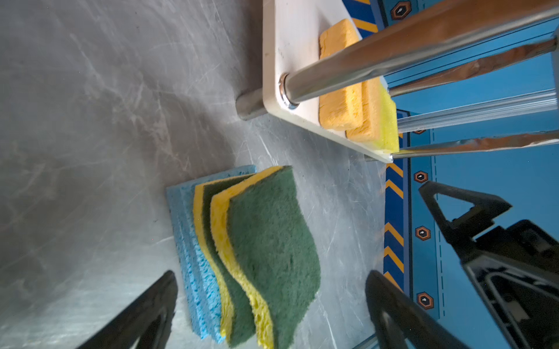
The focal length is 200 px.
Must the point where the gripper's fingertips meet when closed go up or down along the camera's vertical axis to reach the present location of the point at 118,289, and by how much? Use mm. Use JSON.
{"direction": "down", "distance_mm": 24}

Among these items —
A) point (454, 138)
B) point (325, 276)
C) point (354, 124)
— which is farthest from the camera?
point (454, 138)

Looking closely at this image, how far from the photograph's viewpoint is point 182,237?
153 mm

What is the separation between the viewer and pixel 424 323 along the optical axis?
0.208 feet

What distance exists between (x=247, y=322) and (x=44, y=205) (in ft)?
0.47

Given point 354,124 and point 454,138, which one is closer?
point 354,124

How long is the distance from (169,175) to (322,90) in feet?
0.46

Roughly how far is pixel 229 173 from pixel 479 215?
0.27m

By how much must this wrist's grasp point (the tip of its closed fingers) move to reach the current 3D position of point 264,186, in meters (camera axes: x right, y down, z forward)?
(-0.004, -0.042, 0.034)

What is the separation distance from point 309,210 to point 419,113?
75.6 cm

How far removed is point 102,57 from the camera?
131 mm

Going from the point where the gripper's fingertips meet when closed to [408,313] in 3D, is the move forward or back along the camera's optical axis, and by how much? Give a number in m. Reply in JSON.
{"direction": "back", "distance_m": 0.025}

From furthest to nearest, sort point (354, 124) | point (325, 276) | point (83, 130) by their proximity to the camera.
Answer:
point (325, 276), point (354, 124), point (83, 130)

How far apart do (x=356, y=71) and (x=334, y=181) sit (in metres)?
0.29

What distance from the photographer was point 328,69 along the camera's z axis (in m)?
0.15

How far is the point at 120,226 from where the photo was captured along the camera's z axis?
13.5 cm

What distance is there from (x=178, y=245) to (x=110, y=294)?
0.155 ft

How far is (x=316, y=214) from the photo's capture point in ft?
1.11

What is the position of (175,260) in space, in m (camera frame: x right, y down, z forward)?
(-0.080, 0.069, 0.163)

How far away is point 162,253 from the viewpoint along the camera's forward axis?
154 mm

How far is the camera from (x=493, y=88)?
62.3 centimetres

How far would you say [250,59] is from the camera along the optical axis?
0.768 feet

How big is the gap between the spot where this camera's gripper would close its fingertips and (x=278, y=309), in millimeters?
49

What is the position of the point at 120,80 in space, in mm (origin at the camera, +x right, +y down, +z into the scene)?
(-107, -60, 138)

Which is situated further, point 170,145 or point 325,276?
point 325,276

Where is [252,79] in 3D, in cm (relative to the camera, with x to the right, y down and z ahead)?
(-2.4, -10.3, 23.6)
